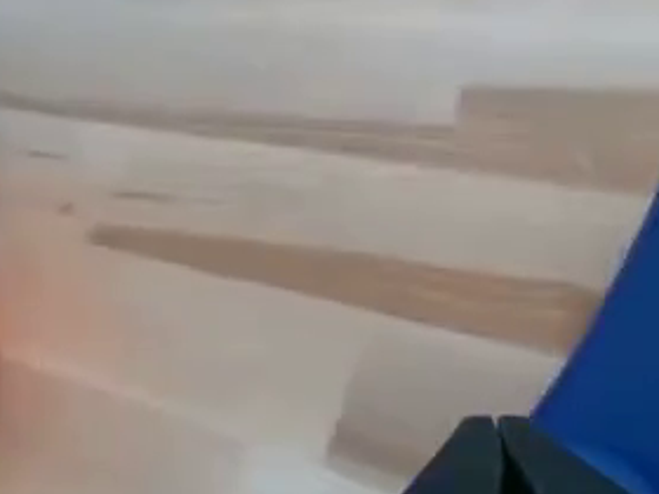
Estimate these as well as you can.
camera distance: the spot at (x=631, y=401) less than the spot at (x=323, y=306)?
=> yes
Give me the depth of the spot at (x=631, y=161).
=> 191 millimetres
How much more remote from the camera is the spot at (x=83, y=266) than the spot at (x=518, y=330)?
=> 79 millimetres
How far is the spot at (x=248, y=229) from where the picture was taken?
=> 241 millimetres
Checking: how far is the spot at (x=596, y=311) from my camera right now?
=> 180 millimetres
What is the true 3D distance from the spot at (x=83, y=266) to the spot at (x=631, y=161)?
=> 178 millimetres
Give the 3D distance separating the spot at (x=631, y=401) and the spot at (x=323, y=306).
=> 89 millimetres
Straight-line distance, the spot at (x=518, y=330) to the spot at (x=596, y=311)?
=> 20 millimetres
